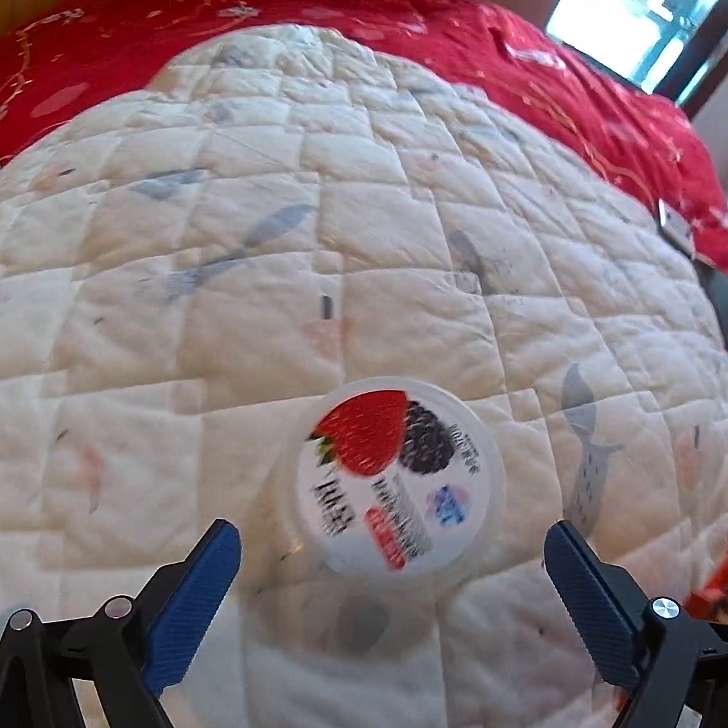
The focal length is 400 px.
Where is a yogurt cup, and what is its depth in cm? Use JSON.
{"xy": [391, 479], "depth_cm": 14.5}
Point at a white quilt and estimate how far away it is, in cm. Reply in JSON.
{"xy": [99, 363], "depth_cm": 14.8}
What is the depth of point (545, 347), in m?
0.202
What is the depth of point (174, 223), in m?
0.184
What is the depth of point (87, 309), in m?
0.155
